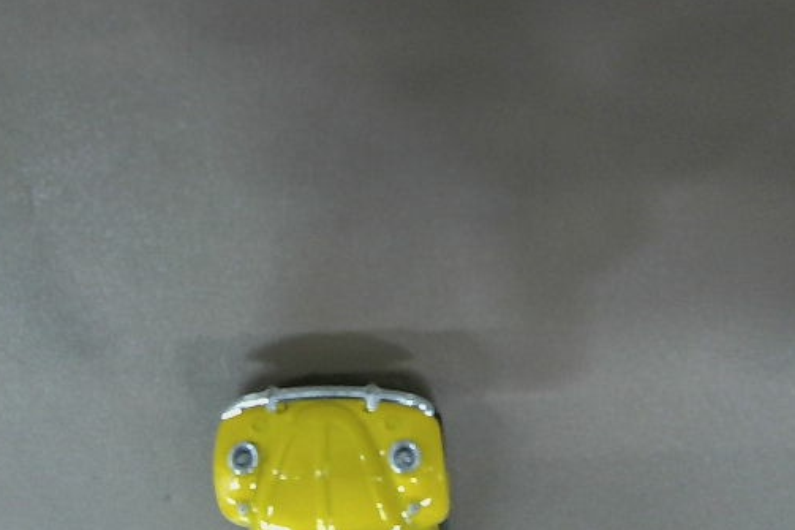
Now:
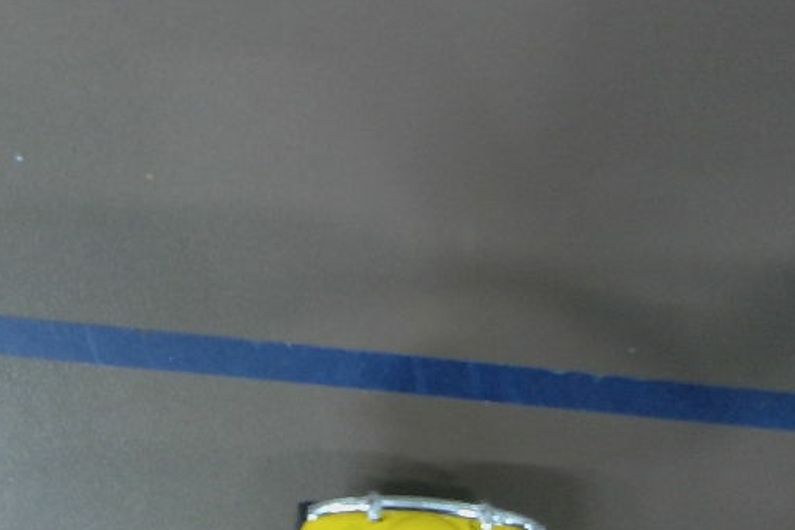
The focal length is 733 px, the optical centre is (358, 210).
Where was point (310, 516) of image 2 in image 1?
moved
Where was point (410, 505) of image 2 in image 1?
moved
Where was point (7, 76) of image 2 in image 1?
out of view
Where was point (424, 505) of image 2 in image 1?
moved
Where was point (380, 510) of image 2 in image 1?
moved
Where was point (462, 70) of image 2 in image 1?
out of view
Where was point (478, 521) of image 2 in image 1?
moved
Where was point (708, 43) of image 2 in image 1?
out of view
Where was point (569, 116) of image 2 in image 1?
out of view
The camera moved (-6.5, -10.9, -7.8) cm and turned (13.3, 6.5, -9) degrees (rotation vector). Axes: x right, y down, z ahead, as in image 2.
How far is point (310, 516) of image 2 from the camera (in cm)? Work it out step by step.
Same point in image 1: it moved, so can't triangulate
Depth by eye: about 13.3 cm
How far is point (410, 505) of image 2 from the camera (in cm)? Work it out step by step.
Same point in image 1: it moved, so can't triangulate
Depth by eye: about 13.2 cm
